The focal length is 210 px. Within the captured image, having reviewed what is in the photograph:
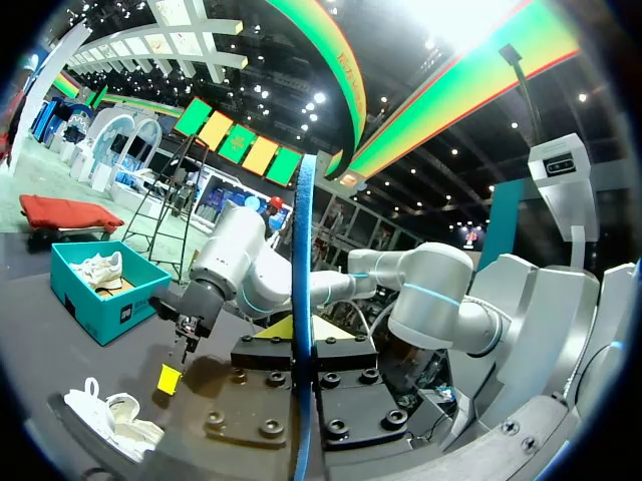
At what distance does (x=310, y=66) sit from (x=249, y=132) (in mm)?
3553

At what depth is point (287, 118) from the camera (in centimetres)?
571.7

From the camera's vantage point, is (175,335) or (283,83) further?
(283,83)

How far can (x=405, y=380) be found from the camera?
2137 mm

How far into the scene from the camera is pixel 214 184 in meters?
6.388

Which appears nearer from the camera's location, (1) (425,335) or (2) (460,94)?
(1) (425,335)

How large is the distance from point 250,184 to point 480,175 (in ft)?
22.902

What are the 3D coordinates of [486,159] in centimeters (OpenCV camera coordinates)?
(408.9, -190.3, 353.2)

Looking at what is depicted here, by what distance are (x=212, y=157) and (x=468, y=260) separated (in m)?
7.551

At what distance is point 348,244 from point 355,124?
3621 mm

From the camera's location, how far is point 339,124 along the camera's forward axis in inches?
198.41

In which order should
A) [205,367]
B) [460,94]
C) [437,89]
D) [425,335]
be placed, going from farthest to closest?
[437,89]
[460,94]
[205,367]
[425,335]

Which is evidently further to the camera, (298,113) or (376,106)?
(298,113)

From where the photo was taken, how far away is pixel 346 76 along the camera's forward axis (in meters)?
3.280

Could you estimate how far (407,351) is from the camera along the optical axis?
2950 mm

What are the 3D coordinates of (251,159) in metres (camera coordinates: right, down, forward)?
(-2.090, -2.677, 6.542)

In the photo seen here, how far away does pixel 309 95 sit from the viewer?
4.459m

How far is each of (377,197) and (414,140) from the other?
9.322 ft

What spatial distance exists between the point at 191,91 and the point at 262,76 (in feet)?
9.020

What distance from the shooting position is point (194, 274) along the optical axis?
31.2 cm

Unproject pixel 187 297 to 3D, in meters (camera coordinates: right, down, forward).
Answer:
(-0.190, 0.086, 0.270)

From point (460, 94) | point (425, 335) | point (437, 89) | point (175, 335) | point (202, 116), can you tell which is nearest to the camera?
point (425, 335)

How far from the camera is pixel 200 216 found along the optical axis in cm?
627.2
